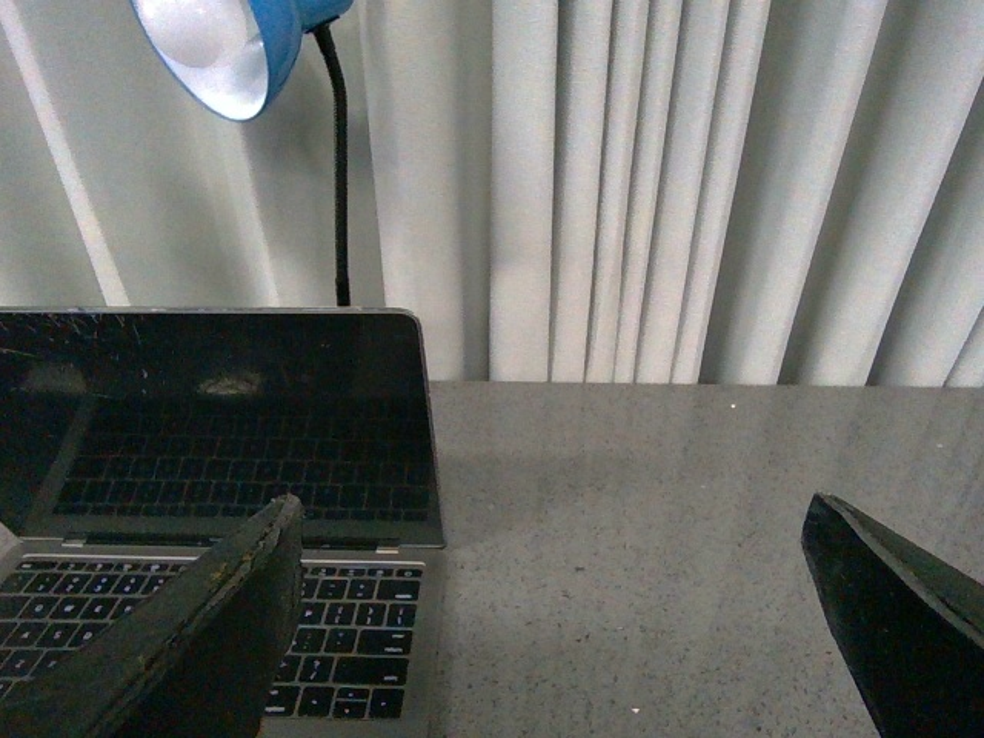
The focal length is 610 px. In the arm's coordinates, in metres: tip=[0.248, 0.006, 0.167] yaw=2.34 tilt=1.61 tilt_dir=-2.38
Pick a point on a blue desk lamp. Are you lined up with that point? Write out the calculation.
Blue desk lamp: pixel (231, 48)
Spot straight below the gripper: below the picture
Offset right in the picture ≈ -0.161 m
Offset up in the picture ≈ 0.330 m
Picture right, in the arm's axes = (cos(yaw), sin(yaw)) = (cos(2.34), sin(2.34)) = (-0.696, 0.718)
Picture up, in the arm's axes = (-sin(yaw), cos(yaw)) = (-0.718, -0.696)
Move = offset right × picture right + offset up × picture up = -0.161 × (-0.696, 0.718) + 0.330 × (-0.718, -0.696) = (-0.125, -0.345) m
Goal = tip + move = (0.248, 0.006) + (-0.125, -0.345) = (0.123, -0.339) m
Length of the move = √((-0.125)² + (-0.345)²) = 0.367 m
Lined up (within 0.02 m)? 0.367 ≥ 0.02, so no
